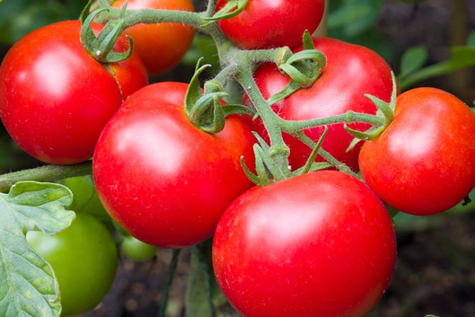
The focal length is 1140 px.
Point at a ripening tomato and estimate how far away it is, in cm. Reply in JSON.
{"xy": [305, 253], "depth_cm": 39.0}
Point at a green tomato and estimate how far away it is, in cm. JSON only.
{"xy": [79, 261], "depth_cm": 50.3}
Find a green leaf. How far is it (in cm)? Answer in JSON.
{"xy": [3, 273], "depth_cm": 42.2}
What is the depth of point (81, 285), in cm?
50.4
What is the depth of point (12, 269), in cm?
42.2
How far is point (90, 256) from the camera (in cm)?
50.7
